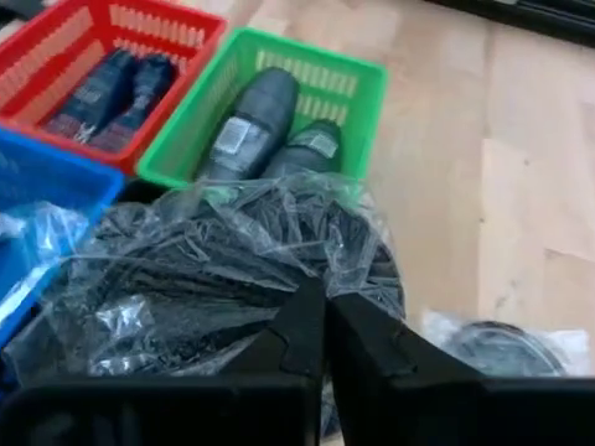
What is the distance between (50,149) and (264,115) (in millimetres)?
126

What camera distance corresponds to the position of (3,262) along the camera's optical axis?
21.7 centimetres

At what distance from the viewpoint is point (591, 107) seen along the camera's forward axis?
0.40 metres

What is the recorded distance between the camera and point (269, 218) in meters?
0.11

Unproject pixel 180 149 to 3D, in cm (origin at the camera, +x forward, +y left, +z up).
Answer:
(23.3, 6.9, 4.3)

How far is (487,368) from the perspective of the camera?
0.723 feet

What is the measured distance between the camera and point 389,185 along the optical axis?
300 mm

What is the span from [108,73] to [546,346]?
330 millimetres

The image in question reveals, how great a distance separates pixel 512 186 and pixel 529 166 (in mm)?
33

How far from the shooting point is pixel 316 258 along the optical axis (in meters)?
0.11

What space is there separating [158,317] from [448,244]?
221 millimetres

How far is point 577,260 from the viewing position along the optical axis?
0.939ft

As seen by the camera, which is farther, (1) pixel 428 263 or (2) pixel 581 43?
(2) pixel 581 43

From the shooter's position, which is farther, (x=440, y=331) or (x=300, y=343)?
(x=440, y=331)

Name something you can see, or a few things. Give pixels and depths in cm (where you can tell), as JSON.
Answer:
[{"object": "green tray", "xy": [347, 81], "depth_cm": 29.0}, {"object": "bagged mesh puff", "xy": [217, 279]}]

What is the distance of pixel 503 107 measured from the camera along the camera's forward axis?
37.6 cm

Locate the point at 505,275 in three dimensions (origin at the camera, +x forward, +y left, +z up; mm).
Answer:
(270, -137, -35)

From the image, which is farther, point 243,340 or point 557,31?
point 557,31
